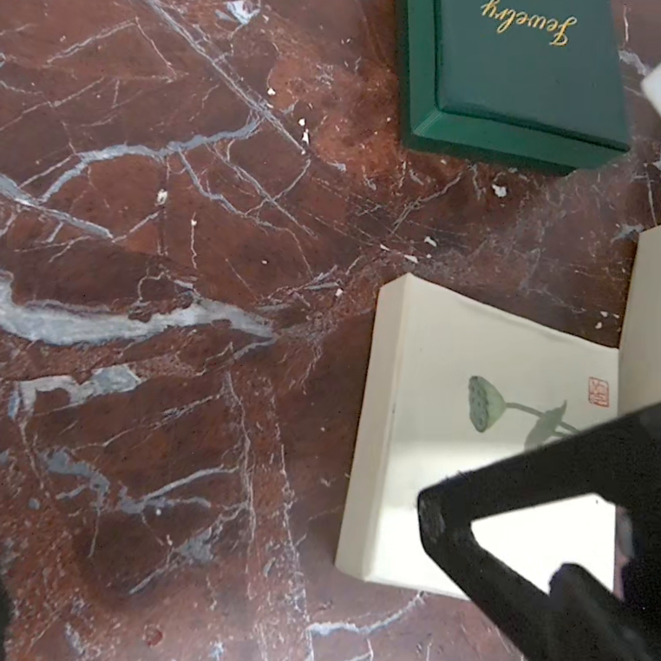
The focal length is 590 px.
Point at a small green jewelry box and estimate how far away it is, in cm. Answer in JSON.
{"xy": [507, 55], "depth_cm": 21.3}
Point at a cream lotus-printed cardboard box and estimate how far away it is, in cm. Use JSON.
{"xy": [485, 384], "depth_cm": 19.0}
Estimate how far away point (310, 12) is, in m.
0.234
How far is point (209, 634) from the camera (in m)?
0.167
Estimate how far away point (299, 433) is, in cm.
19.0
